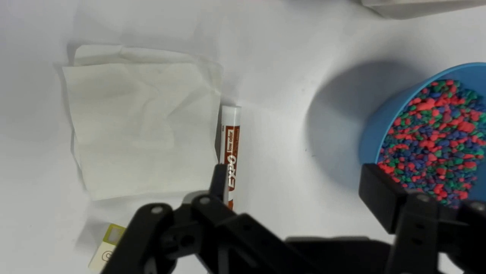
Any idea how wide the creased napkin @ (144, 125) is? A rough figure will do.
Around 12 cm, I'd say.

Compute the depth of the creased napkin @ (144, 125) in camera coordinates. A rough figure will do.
It's about 25 cm away.

